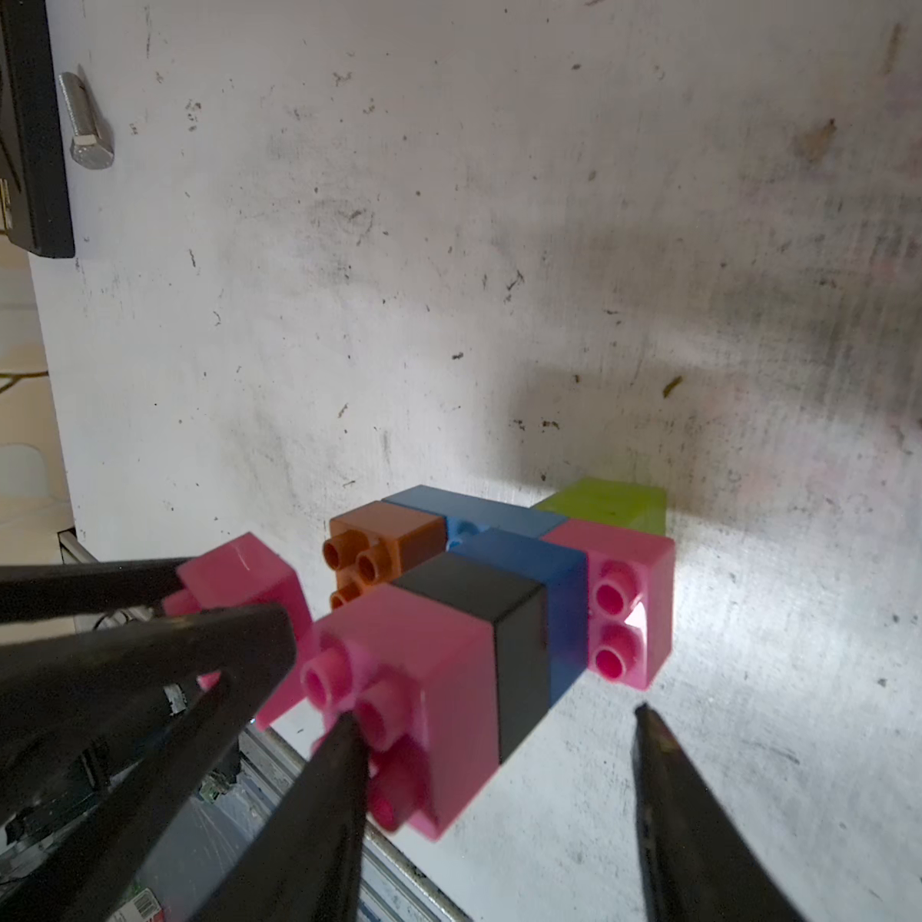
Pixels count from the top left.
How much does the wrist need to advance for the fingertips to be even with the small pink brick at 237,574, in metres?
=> In the gripper's forward direction, the gap from the tips to the small pink brick at 237,574 measures 0.046 m.
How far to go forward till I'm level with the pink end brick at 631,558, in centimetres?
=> The forward distance from the fingertips along the tool axis to the pink end brick at 631,558 is 4.5 cm.
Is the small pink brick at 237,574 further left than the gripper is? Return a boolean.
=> true
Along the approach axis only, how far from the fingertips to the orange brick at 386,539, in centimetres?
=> Counting only the direction the gripper points, the orange brick at 386,539 is ahead of the jaw tips by 6.4 cm.
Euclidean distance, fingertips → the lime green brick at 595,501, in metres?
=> Measured from the fingertips, the lime green brick at 595,501 is 0.091 m away.
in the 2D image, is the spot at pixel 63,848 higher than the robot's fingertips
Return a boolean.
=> False.
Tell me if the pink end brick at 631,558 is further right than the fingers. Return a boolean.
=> true
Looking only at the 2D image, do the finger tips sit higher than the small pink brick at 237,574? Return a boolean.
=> False.
